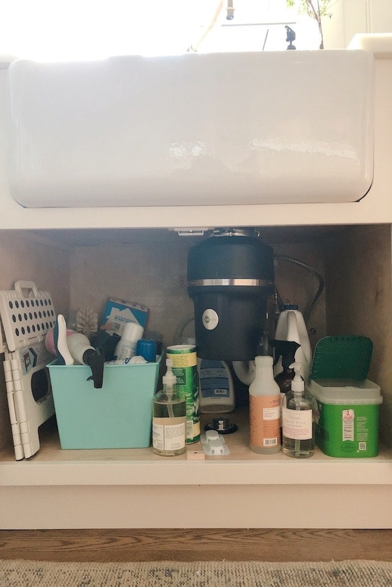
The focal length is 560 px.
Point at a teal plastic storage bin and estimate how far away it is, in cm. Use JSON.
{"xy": [104, 405], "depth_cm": 127.5}
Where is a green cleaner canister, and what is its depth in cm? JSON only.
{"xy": [187, 384], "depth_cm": 130.9}
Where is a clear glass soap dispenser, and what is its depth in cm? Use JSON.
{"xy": [169, 417], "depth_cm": 124.1}
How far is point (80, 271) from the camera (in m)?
1.791
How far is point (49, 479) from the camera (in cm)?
119.2
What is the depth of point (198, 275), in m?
1.330
